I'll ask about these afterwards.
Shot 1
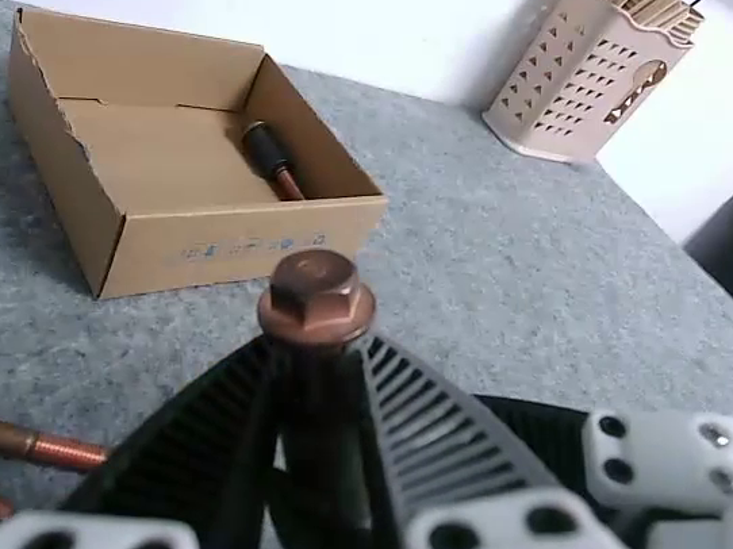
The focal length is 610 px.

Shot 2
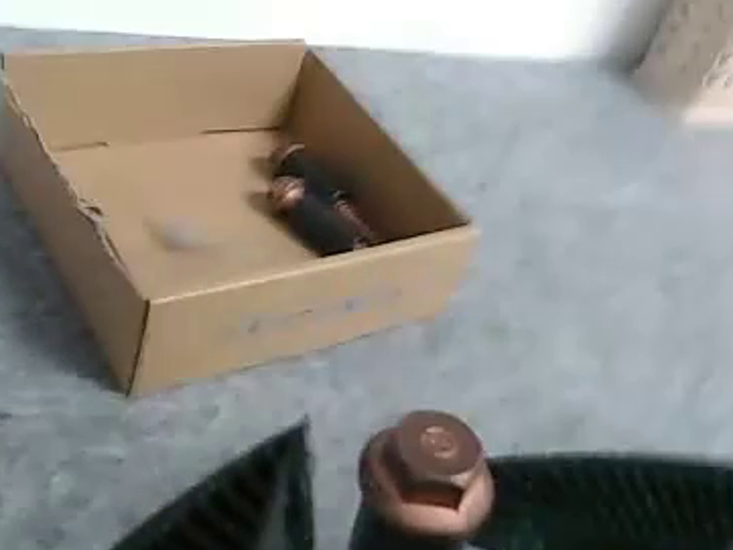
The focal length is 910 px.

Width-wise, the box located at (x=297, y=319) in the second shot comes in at 0.16 metres.
